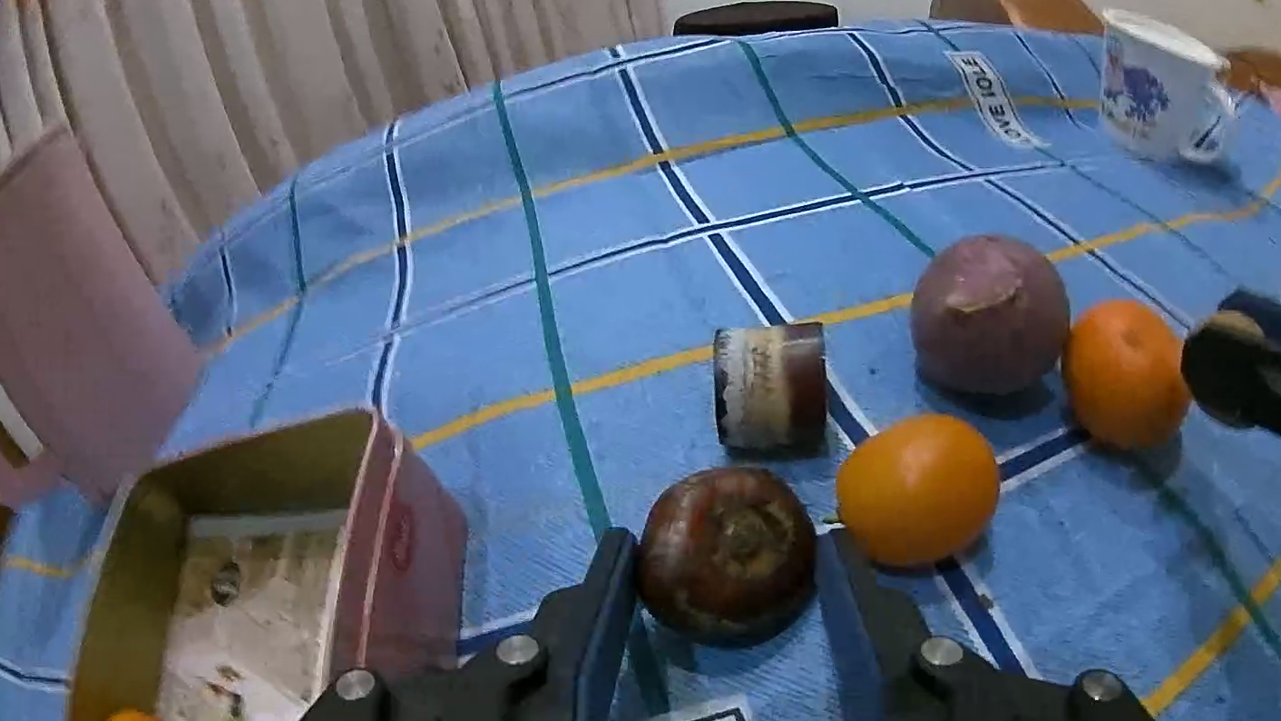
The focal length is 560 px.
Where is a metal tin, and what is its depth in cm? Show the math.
Position in the image: (770, 383)
Endpoints: (767, 327), (773, 448)
Span in the image = sqrt((773 - 767)**2 + (448 - 327)**2) = 121 px
Actual span ~ 3.2 cm
Depth = focal length * actual span / span in the image = 560 * 3.2 / 121 = 14.8 cm
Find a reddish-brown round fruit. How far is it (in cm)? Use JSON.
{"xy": [725, 555], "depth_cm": 11.3}
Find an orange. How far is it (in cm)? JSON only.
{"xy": [922, 486], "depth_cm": 11.3}
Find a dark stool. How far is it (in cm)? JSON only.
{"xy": [745, 18], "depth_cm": 164.3}
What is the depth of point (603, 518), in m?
0.148
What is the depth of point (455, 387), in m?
0.192
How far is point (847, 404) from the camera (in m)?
0.167
